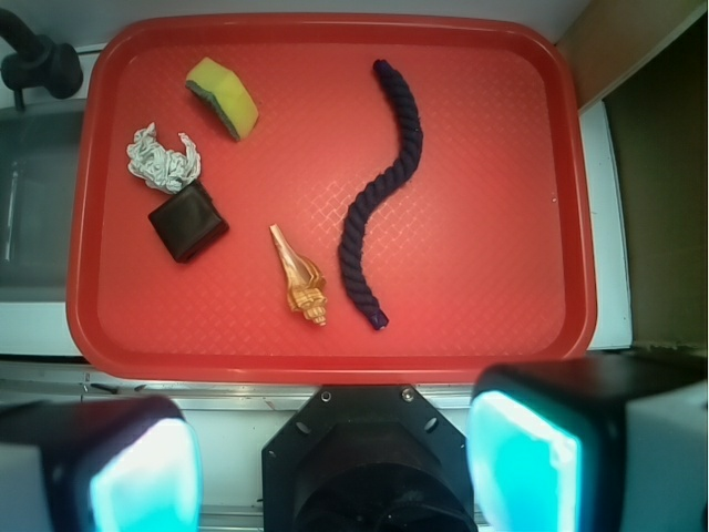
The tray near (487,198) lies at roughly 293mm from the camera.
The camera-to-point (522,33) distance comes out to 296mm.
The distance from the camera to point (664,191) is 260mm.
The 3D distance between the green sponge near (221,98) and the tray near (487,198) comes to 220mm.
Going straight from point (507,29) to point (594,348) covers 280mm.
